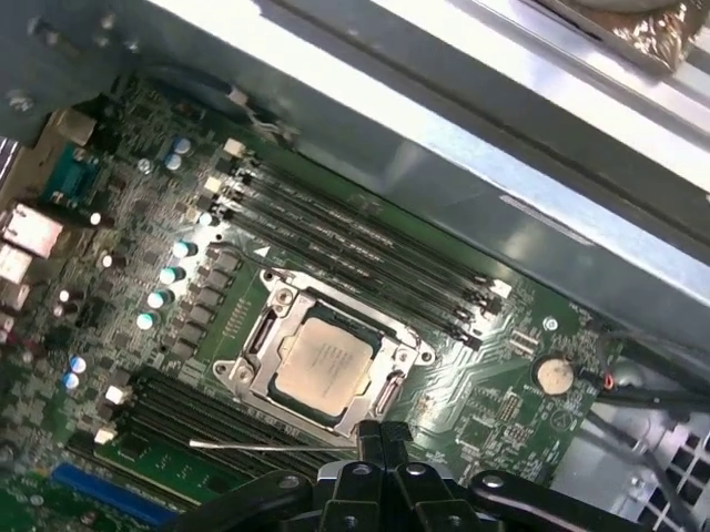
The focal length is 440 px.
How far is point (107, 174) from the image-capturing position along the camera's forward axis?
0.748 feet

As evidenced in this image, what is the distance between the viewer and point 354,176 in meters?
0.227

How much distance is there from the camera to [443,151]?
0.273 feet

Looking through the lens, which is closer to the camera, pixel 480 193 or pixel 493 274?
pixel 480 193

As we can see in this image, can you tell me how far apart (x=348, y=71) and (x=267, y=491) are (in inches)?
3.64

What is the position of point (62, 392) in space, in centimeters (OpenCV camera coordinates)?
(-15.7, 6.5, 23.5)

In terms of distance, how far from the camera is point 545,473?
247 mm

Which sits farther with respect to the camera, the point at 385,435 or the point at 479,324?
the point at 479,324

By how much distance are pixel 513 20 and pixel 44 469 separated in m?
0.364

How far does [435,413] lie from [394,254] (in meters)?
0.091

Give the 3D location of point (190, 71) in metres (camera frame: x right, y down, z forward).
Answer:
(-0.064, -0.080, 0.172)

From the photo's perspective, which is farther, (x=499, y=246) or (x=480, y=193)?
(x=499, y=246)

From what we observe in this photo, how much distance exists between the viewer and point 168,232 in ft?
0.758

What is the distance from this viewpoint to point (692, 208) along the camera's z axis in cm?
8.4

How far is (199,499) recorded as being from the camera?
223 mm

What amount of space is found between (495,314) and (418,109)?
0.160 m

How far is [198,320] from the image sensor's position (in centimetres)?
22.9

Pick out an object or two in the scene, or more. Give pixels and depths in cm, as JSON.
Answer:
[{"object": "coin battery", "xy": [553, 372], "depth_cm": 23.7}, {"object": "green motherboard", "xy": [168, 200], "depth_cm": 23.0}, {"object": "cpu", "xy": [321, 361], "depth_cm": 23.0}, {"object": "metal-framed socket", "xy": [257, 333], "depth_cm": 23.1}]
